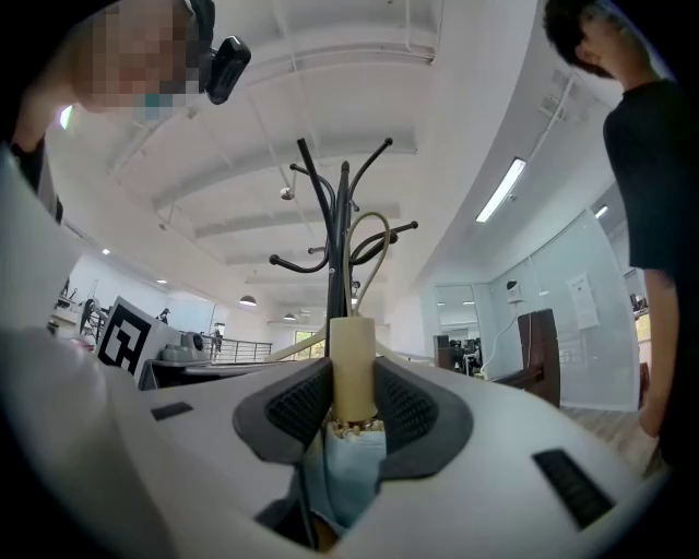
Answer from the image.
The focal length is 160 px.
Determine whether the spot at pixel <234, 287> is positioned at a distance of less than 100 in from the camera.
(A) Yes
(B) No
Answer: (B)
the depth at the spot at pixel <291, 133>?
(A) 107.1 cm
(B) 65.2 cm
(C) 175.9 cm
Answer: (C)
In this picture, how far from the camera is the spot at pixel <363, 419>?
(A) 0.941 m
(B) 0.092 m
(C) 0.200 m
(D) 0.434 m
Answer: (B)
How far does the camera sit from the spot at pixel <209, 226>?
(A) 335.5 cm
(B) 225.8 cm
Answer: (A)
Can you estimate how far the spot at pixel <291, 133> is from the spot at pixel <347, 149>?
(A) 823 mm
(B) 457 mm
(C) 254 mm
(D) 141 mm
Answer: (A)
